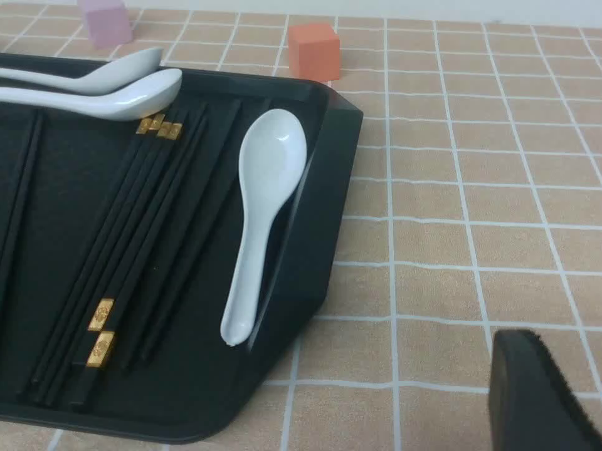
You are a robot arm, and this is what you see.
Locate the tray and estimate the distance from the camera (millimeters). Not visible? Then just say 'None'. (314, 220), 303 millimetres
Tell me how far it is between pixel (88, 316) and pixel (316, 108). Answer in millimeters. 220 millimetres
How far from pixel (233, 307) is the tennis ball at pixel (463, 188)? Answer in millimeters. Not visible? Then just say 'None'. None
